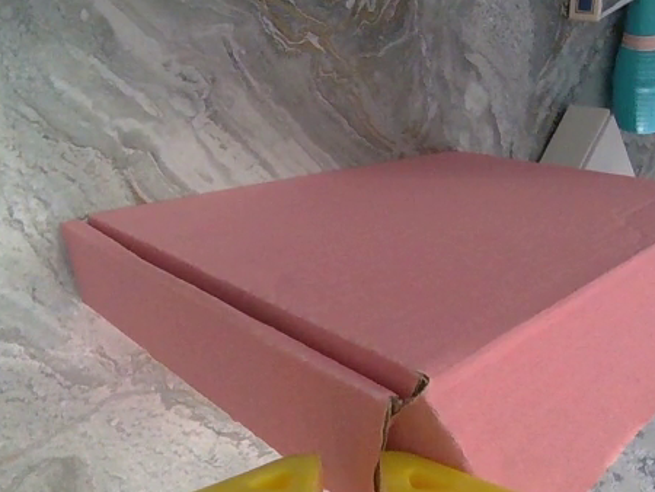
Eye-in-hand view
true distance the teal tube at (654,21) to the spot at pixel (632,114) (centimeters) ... 6.1
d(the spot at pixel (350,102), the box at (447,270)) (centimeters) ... 12.3
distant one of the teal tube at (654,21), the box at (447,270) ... teal tube
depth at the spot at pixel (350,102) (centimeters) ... 23.8
